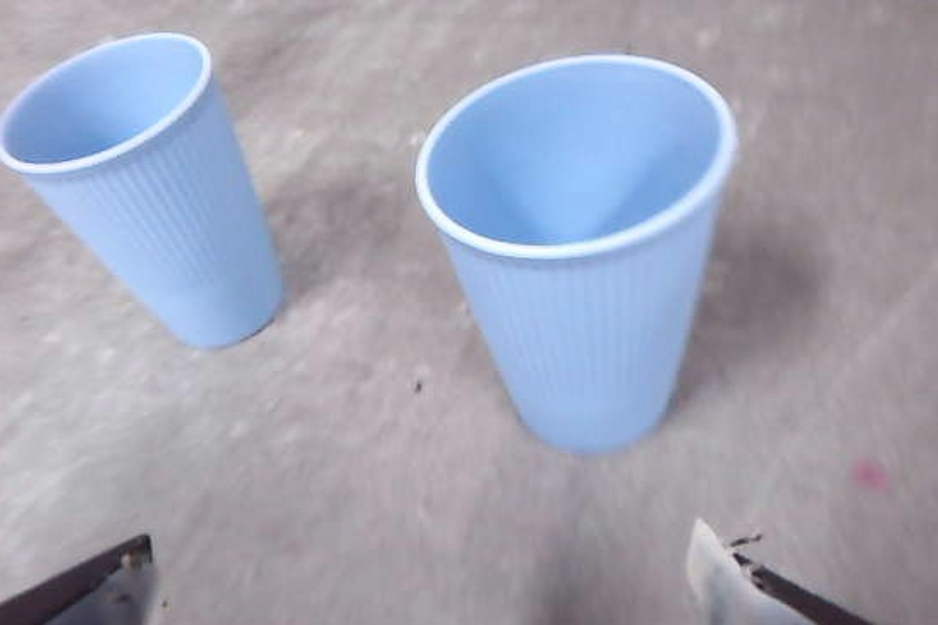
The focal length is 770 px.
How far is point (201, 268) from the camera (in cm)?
30.6
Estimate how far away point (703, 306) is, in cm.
30.2
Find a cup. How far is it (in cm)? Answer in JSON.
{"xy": [172, 215], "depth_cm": 28.1}
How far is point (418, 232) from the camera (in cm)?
36.5
